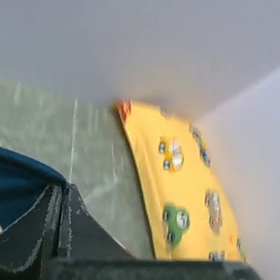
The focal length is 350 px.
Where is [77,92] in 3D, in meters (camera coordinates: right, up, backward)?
(-0.146, 0.110, -0.812)

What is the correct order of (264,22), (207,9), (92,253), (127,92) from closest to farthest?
(92,253) → (207,9) → (264,22) → (127,92)

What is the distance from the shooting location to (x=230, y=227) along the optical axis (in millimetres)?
854

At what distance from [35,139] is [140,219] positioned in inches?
11.56

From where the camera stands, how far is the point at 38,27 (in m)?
0.614

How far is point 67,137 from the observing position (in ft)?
2.447

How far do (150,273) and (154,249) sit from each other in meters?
0.750

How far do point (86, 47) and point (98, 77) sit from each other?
101 mm

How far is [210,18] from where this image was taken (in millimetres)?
716

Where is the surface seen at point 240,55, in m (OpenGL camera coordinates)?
(0.224, 0.191, -0.852)

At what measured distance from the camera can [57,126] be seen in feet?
2.434

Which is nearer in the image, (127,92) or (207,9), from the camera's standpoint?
(207,9)

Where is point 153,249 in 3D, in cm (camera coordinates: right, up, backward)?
(2.7, -23.7, -77.1)

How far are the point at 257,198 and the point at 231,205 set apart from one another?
67mm

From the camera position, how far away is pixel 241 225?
3.032 feet

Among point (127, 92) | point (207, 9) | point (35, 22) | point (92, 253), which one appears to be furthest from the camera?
point (127, 92)

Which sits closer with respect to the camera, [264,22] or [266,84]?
[264,22]

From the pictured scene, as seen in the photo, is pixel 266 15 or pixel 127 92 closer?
pixel 266 15

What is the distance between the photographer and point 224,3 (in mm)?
693

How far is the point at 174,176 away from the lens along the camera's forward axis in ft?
2.661

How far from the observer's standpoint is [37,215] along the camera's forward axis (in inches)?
3.96

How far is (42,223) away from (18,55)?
0.628m

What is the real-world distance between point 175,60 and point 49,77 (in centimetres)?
27.8
